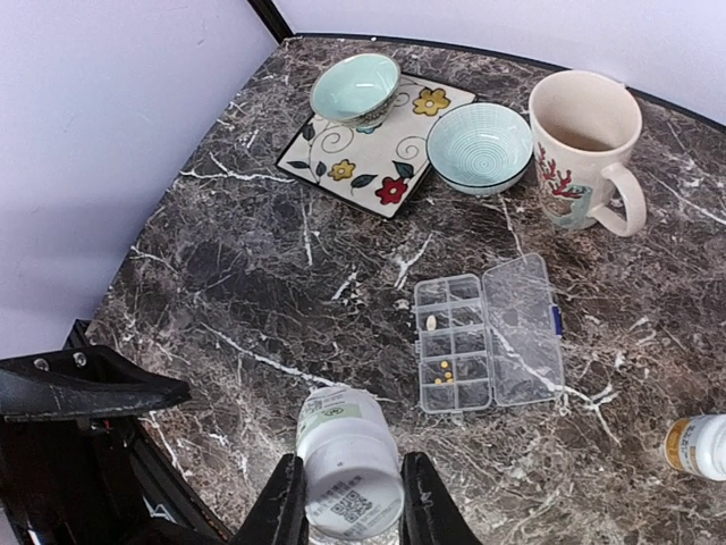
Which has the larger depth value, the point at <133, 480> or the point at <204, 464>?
The point at <204, 464>
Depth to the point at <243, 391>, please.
Around 42.9 cm
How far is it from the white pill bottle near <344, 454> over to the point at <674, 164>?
Around 46.5 cm
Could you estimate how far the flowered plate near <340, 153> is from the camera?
Around 48.9 cm
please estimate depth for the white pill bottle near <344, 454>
Around 8.6 cm
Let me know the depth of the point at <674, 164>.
Around 32.2 cm
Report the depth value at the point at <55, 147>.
Around 47.9 cm
